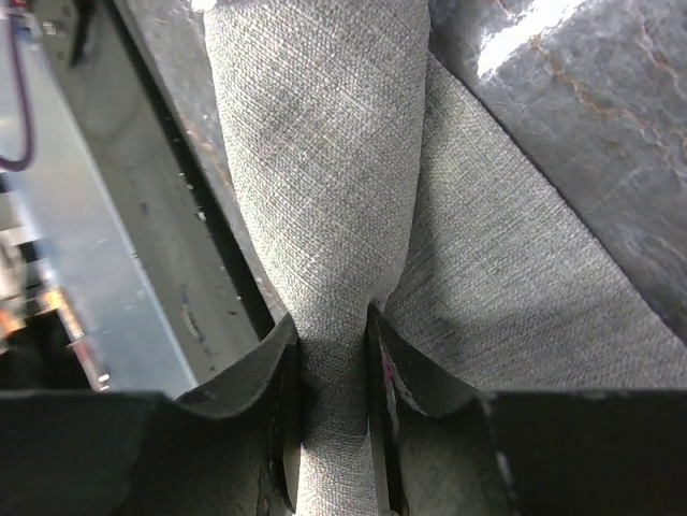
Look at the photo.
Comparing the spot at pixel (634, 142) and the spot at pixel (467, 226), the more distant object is the spot at pixel (467, 226).
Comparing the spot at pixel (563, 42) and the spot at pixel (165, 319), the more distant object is the spot at pixel (165, 319).
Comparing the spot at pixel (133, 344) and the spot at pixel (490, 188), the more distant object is the spot at pixel (133, 344).
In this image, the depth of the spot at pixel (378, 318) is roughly 5 inches.
